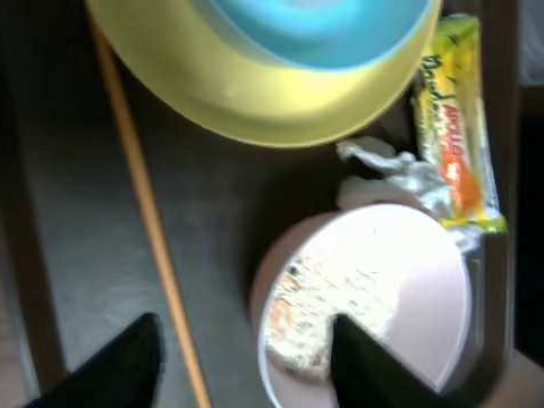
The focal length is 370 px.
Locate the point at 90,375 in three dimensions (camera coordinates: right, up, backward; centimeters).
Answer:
(-3.1, -2.9, -5.9)

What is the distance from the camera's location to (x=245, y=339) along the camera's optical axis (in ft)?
0.677

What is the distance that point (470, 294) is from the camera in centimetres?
27.1

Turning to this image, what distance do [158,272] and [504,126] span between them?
0.237 m

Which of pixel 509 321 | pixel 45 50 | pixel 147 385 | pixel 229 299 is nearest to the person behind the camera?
pixel 147 385

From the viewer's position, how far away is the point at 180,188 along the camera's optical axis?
18.1cm

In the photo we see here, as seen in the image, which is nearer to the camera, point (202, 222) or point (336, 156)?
point (202, 222)

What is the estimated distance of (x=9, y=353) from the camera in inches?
6.37

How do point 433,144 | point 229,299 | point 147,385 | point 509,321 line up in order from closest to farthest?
point 147,385, point 229,299, point 433,144, point 509,321

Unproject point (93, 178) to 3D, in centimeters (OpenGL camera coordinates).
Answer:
(-8.3, 1.2, -16.5)

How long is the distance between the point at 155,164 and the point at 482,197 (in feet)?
0.660

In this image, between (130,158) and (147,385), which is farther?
(130,158)

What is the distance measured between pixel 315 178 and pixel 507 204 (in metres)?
0.143

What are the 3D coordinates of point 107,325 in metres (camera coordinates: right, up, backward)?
(-0.082, -0.061, -0.176)

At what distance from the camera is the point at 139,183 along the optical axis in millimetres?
173

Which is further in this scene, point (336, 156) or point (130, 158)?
point (336, 156)

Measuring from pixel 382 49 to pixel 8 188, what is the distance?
175mm

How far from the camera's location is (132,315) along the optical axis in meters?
0.180

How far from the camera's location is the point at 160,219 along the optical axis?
0.589 ft

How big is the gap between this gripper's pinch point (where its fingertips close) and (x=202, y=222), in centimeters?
10.0

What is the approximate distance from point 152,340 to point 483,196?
22.9 cm

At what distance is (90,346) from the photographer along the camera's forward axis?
0.570 feet

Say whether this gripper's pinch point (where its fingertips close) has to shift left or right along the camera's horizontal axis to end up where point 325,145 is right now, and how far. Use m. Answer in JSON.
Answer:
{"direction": "right", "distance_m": 0.039}

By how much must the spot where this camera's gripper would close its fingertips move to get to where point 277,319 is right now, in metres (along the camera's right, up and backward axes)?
(0.011, -0.028, -0.104)

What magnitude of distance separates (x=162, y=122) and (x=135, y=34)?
40 millimetres

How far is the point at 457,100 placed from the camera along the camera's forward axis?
0.227 m

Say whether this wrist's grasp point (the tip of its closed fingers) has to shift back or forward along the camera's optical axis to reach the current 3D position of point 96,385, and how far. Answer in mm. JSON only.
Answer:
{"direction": "back", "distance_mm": 38}
